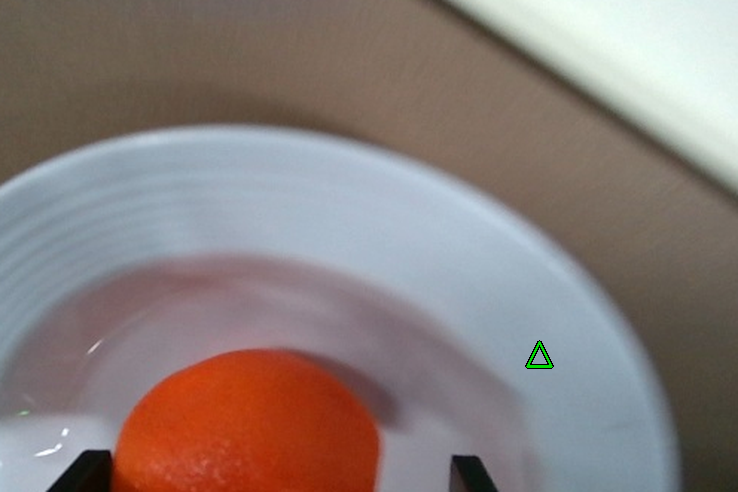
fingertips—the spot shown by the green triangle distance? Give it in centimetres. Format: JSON {"value_cm": 8.0}
